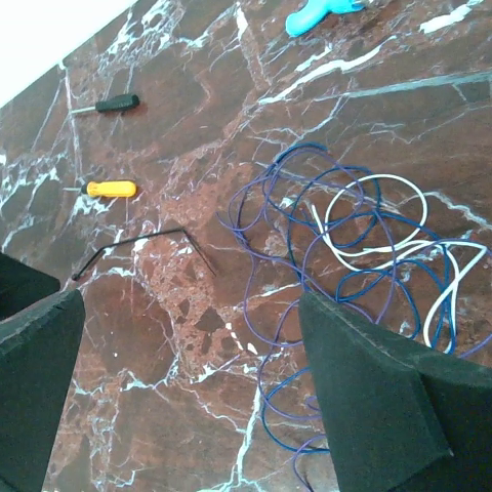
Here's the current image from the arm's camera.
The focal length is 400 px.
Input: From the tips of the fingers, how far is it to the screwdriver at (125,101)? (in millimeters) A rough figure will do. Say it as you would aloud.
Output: four hundred twenty-one millimetres
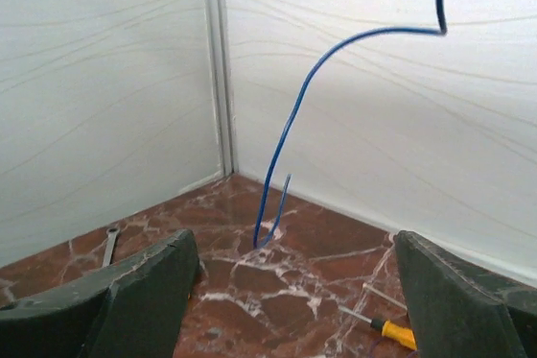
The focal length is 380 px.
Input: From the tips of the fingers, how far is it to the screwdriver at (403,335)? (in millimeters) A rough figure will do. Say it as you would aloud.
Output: three hundred thirty-five millimetres
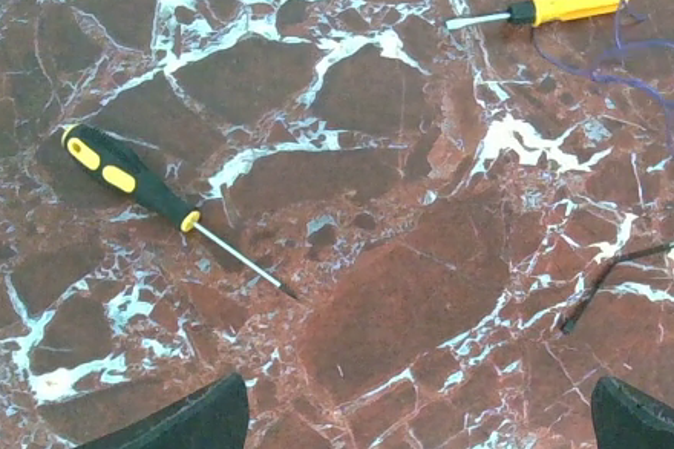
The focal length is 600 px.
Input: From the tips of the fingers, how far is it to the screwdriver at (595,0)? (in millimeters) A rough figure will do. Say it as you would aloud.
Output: three hundred fifty-five millimetres
